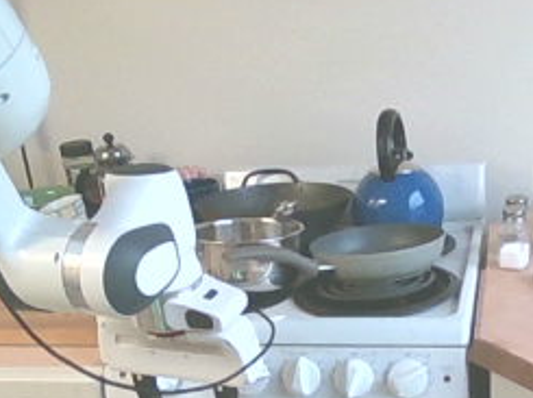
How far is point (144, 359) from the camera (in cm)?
99.6
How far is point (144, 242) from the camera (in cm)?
82.3
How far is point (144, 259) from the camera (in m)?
0.822
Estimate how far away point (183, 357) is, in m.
0.973
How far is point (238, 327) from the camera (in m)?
0.940
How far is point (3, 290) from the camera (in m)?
0.848
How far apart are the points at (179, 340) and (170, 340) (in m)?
0.012
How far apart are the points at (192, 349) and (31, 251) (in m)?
0.214
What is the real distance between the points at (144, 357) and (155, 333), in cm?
5.6
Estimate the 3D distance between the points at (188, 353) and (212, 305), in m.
0.079
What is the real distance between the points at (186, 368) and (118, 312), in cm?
17.2
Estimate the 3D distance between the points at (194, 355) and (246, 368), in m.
0.066
